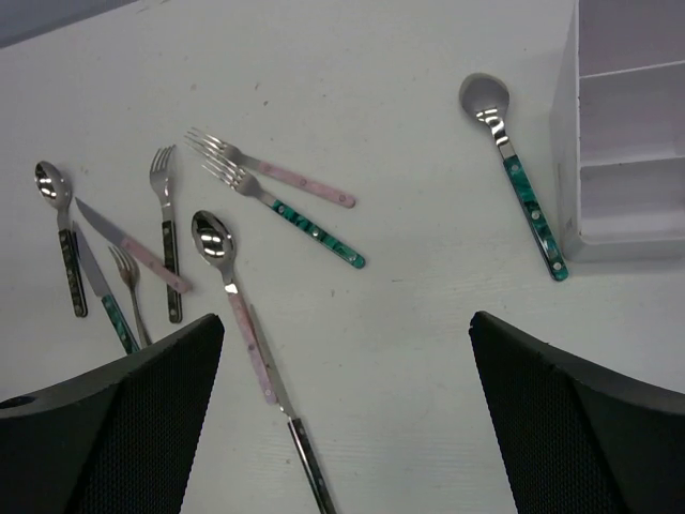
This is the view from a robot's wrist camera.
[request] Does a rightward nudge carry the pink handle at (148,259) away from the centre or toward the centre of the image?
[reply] toward the centre
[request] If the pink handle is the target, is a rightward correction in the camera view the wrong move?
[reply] yes
